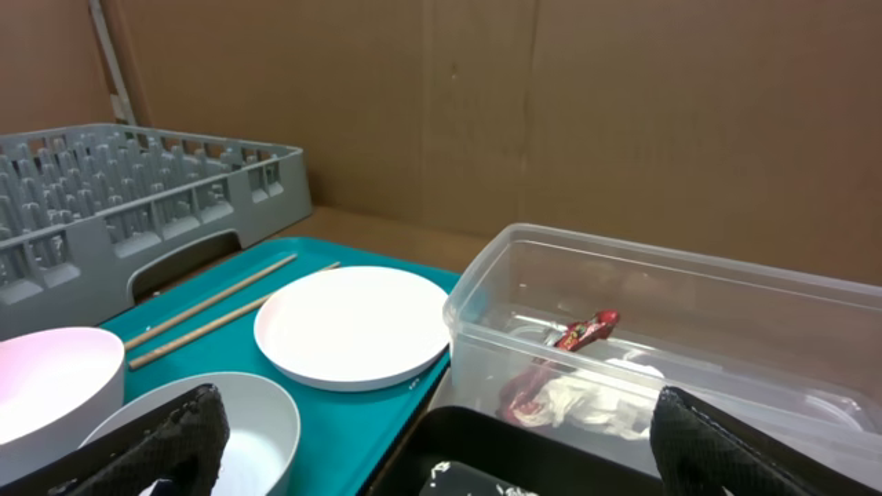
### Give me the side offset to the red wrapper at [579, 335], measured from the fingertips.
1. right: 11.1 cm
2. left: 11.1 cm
1.

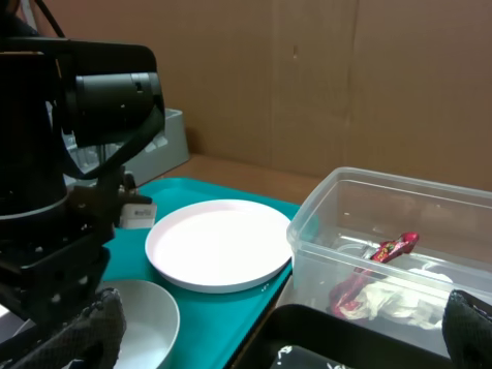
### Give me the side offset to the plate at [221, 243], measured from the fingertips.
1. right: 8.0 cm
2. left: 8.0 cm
2.

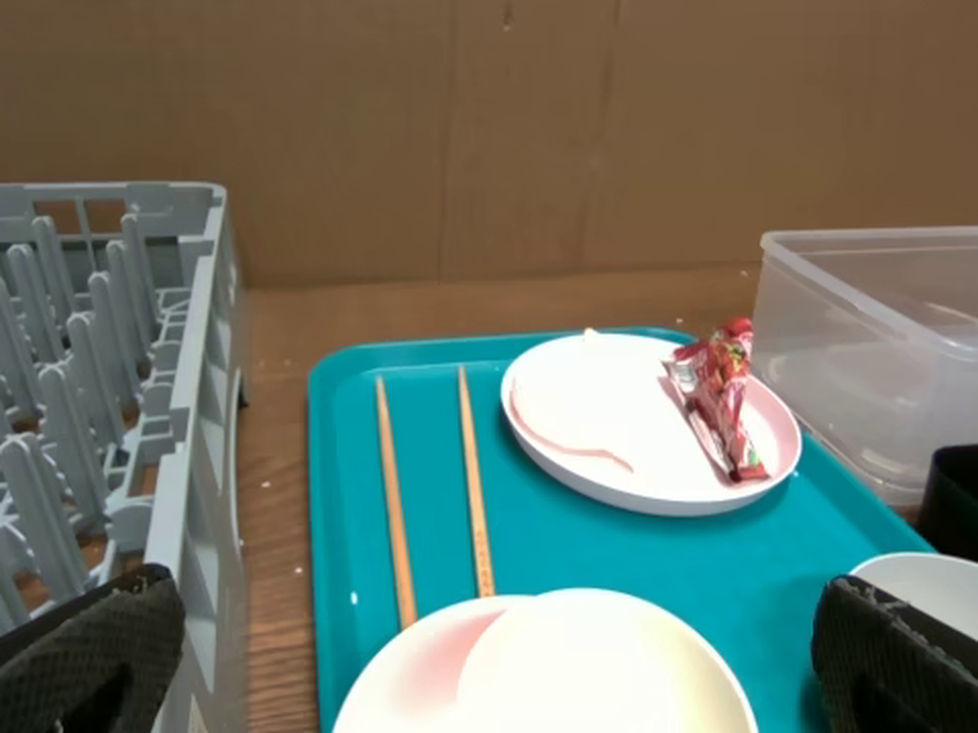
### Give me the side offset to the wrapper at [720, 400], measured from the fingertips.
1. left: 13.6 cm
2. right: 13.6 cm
2.

